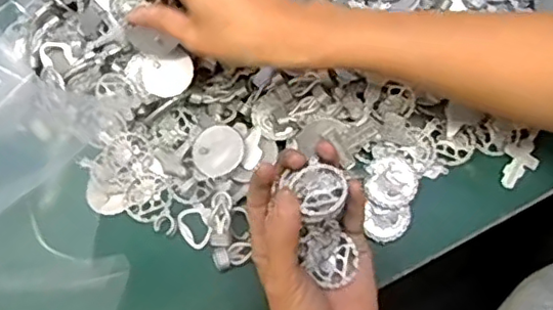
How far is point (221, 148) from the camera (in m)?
0.435
